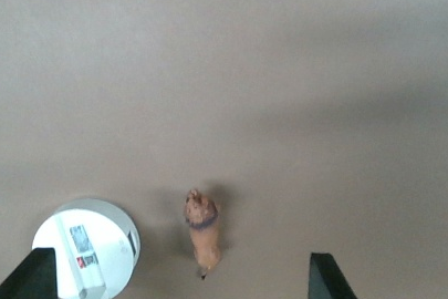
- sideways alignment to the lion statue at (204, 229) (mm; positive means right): +4
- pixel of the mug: not in this picture
